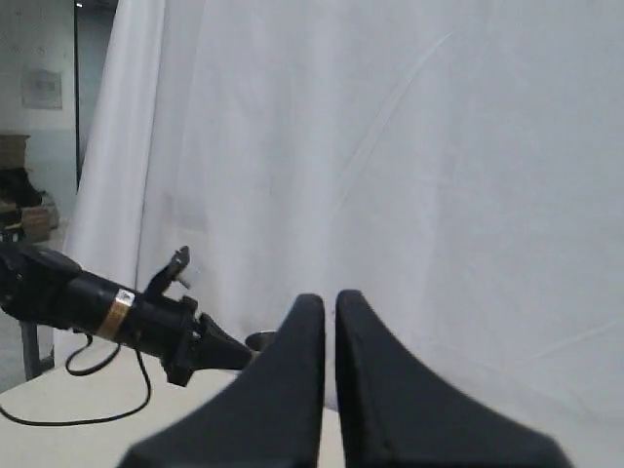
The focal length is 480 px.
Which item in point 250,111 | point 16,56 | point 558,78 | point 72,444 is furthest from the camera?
point 16,56

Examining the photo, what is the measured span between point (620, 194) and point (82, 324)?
68.1 centimetres

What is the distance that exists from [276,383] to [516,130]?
0.711 metres

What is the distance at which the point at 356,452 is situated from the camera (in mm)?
80

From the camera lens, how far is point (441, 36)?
732 mm

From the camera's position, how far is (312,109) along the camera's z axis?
85.1 cm

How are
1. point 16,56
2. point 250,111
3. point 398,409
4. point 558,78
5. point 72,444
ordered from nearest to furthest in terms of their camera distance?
point 398,409, point 558,78, point 72,444, point 250,111, point 16,56

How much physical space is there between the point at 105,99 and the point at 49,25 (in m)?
4.890

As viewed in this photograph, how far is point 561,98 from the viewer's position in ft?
2.190

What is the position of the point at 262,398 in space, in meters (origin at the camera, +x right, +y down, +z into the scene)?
(-0.007, 0.026, 0.069)

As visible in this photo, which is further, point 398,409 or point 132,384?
point 132,384

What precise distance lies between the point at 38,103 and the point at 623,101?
5514mm

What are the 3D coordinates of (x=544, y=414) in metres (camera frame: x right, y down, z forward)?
(0.356, 0.304, 0.741)

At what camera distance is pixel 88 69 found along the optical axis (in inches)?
197.84

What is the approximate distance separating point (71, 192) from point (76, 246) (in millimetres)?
4802

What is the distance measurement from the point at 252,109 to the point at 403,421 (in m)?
0.886

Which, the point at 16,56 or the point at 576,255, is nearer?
the point at 576,255

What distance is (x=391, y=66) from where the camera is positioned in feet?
2.542

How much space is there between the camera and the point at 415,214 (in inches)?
31.13

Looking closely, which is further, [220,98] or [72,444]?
[220,98]

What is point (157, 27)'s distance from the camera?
0.974 metres

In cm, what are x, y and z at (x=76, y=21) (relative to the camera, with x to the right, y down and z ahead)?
(-243.1, -201.1, 503.2)

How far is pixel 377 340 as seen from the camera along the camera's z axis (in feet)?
0.293
